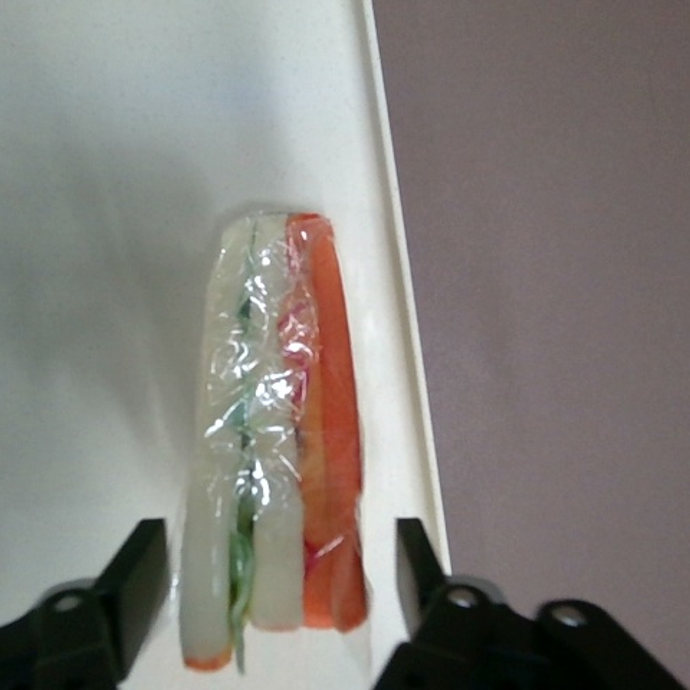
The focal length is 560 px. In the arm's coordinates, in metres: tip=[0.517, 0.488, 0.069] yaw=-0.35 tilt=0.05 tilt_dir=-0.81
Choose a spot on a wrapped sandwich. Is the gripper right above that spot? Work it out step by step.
Wrapped sandwich: at (278, 444)
Spot straight below the gripper: (284, 535)
Error right in the picture ≈ -0.001 m
Error up in the picture ≈ 0.026 m
Picture right, in the arm's axes = (cos(yaw), sin(yaw)) = (cos(-0.35), sin(-0.35)) = (0.939, -0.343)
Picture up, in the arm's axes = (-sin(yaw), cos(yaw)) = (0.343, 0.939)
Move = error right × picture right + error up × picture up = -0.001 × (0.939, -0.343) + 0.026 × (0.343, 0.939) = (0.008, 0.025) m
New position = tip + move = (0.517, 0.488) + (0.008, 0.025) = (0.525, 0.513) m
Length of the move = √(0.008² + 0.025²) = 0.026 m
Lined up (within 0.02 m)? 0.026 ≥ 0.02, so no
